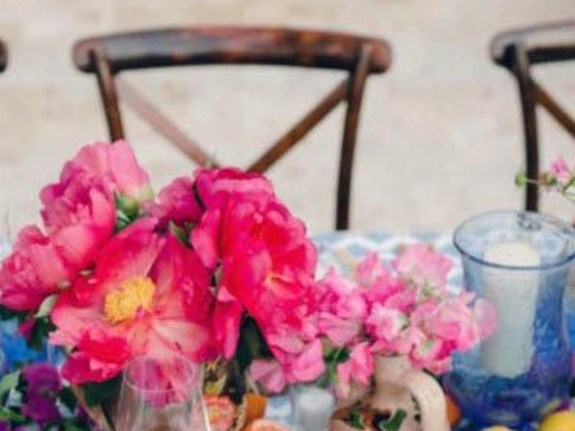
Question: Give me the depth of the pink flower bouquet at 163,268. Measure in meters. Digits only.
Answer: 1.57

Question: What is the distance between the camera and the blue mercury glass vase at 523,318 (meters)? Digits only.
Answer: 1.74

Question: distance from camera to pixel 422,419 (meters)? Digits only.
Answer: 1.69

Question: Tell me the distance from the viewpoint to pixel 227,186. Measure in meters. Digits only.
Answer: 1.54

Question: How far is the pink flower bouquet at 163,268 from the blue mercury glass vase at 523,318 (meters)? Digits only.
Answer: 0.36

Question: how far is pixel 172,358 from pixel 422,419 in real life
Measure in meters. Digits only.
Answer: 0.26

